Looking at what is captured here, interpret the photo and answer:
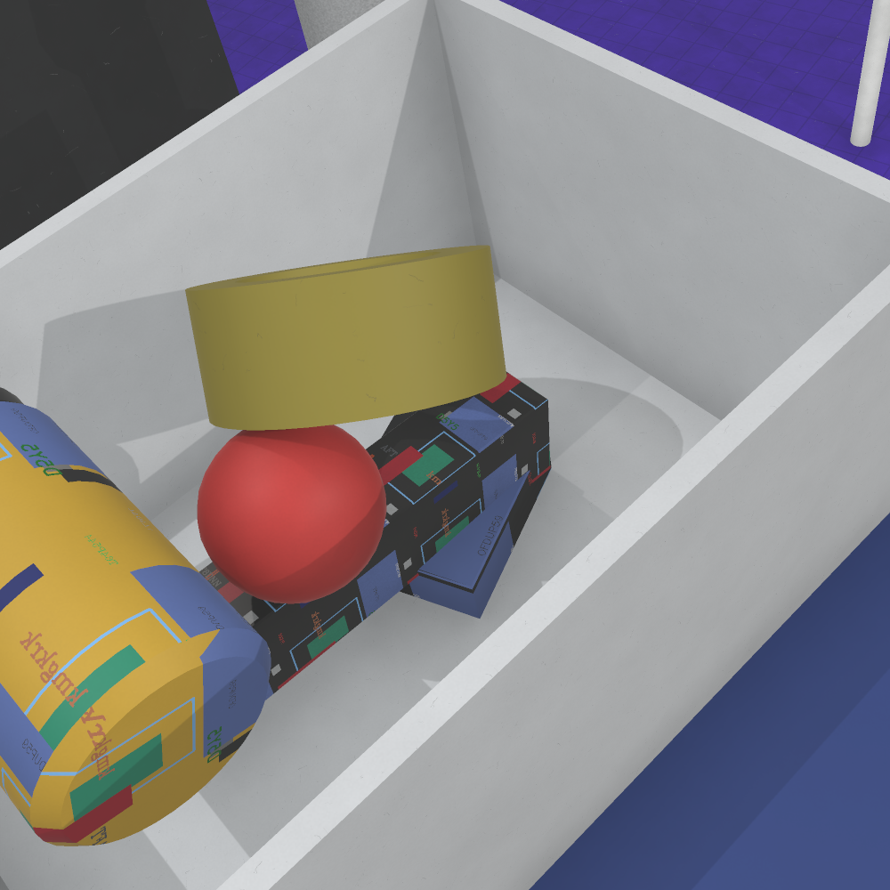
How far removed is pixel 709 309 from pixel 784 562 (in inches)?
4.72

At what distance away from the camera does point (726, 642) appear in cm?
42.4

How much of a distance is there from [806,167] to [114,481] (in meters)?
0.324

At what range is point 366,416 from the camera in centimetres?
36.7

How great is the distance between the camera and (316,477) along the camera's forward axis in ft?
1.233

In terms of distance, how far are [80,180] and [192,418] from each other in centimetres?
35.8

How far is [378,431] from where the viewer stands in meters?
0.558

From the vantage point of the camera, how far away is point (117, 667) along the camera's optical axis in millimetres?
311

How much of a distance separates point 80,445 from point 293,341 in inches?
6.73

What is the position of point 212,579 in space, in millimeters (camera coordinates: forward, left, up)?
(429, 89, -51)

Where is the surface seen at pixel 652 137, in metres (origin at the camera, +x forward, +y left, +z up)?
(0.437, -0.081, 0.119)

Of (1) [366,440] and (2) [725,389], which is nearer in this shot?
(2) [725,389]

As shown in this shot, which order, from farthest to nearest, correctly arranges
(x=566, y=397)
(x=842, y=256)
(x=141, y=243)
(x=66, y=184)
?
(x=66, y=184), (x=566, y=397), (x=141, y=243), (x=842, y=256)

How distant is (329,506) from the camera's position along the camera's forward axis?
14.82 inches

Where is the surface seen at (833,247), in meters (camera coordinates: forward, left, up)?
(0.401, -0.138, 0.070)

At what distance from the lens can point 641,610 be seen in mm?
339

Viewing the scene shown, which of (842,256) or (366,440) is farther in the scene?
(366,440)

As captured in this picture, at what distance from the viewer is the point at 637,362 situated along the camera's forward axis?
0.555 m

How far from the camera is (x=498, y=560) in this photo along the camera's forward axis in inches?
19.28

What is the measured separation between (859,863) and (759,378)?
7.75 inches

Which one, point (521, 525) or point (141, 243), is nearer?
point (141, 243)

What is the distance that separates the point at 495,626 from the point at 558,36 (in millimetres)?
245

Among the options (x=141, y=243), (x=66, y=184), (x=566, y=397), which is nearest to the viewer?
(x=141, y=243)
